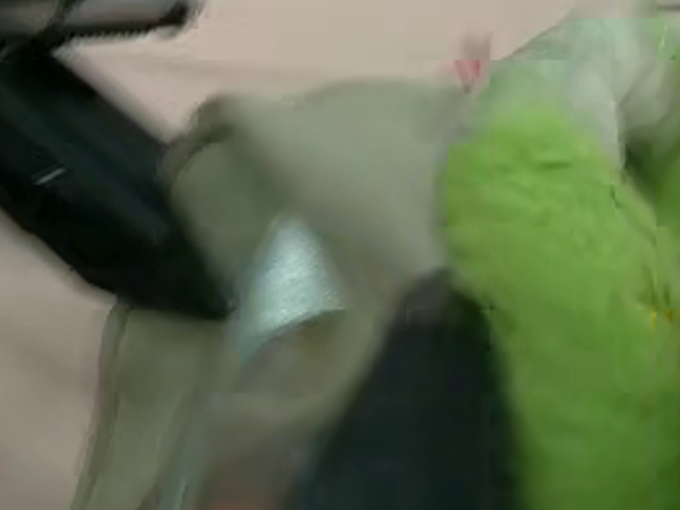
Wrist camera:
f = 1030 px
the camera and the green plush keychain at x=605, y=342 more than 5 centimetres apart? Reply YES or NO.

YES

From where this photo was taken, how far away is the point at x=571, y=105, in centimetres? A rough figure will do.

Its depth is about 9 centimetres.

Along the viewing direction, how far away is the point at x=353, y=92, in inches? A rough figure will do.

It's roughly 6 inches from the lens.

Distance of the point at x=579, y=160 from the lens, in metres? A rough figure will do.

Looks like 0.08 metres.

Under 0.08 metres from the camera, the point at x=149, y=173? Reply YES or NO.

NO

